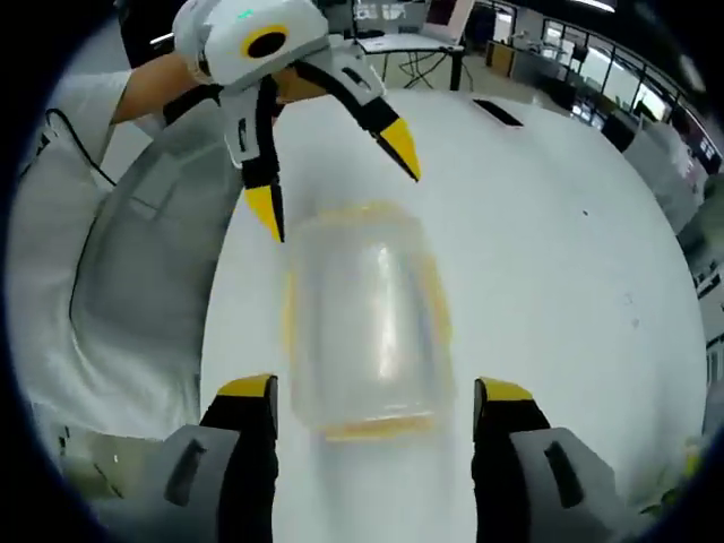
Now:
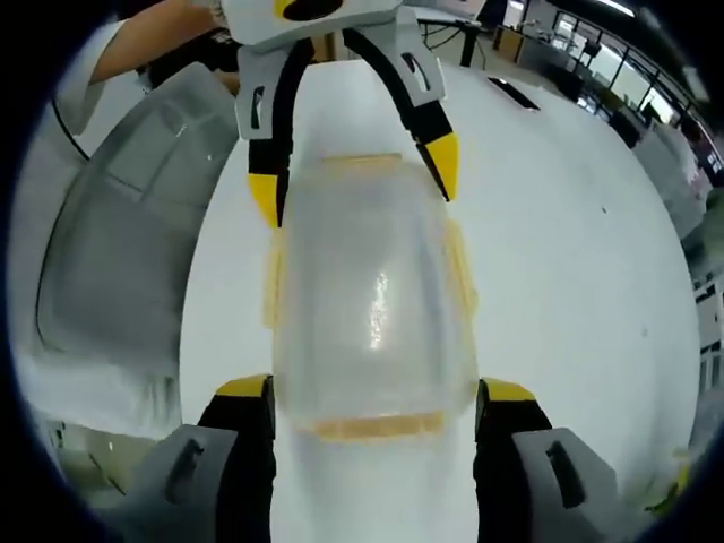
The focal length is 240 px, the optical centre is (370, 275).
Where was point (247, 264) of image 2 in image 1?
[264, 276]
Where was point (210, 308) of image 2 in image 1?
[233, 313]
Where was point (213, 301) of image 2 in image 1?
[235, 307]
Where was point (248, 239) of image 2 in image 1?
[265, 255]
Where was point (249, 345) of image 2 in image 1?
[267, 342]
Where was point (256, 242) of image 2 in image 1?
[272, 258]
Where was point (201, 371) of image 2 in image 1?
[223, 366]
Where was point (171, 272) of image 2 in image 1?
[195, 284]
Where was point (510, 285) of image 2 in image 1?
[489, 285]
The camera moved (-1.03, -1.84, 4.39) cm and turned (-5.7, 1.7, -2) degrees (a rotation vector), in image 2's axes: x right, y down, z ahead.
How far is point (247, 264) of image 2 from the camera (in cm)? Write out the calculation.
Match in image 1: (264, 276)
Lens distortion: too large to triangulate
Depth by eye ≈ 21.2 cm
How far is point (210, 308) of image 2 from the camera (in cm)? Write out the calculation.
Match in image 1: (233, 313)
Lens distortion: too large to triangulate
Depth by eye ≈ 19.5 cm
